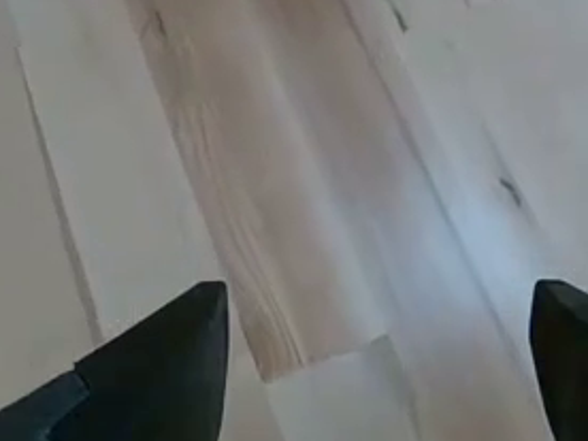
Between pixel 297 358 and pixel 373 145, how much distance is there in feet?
0.25

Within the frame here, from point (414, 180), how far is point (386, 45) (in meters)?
0.05

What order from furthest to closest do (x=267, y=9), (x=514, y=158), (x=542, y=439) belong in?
(x=267, y=9) > (x=514, y=158) > (x=542, y=439)

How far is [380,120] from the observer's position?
0.804ft

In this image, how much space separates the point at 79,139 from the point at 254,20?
0.255ft

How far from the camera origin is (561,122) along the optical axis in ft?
0.79

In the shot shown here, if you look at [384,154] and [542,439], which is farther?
[384,154]

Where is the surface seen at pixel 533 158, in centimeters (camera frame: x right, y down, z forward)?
(8.3, -2.2, 23.8)

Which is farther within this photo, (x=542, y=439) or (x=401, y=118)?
(x=401, y=118)

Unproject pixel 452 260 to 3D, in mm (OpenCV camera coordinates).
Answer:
(53, 13, 230)

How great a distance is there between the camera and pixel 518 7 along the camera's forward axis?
25.4 centimetres

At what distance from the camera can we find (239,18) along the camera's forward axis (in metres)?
0.26

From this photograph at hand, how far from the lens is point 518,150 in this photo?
239 mm

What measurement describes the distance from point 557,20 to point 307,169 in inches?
4.27

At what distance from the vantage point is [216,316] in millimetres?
95

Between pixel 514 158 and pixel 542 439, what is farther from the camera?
pixel 514 158

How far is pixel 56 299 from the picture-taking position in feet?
0.77

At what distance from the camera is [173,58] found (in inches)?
10.10

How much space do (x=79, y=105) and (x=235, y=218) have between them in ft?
0.24

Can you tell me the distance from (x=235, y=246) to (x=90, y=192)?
2.17 inches

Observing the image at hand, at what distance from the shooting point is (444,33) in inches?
9.94

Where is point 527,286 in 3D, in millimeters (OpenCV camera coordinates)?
(77, 21, 227)

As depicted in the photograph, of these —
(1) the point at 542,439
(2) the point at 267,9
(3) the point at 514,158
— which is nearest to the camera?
(1) the point at 542,439
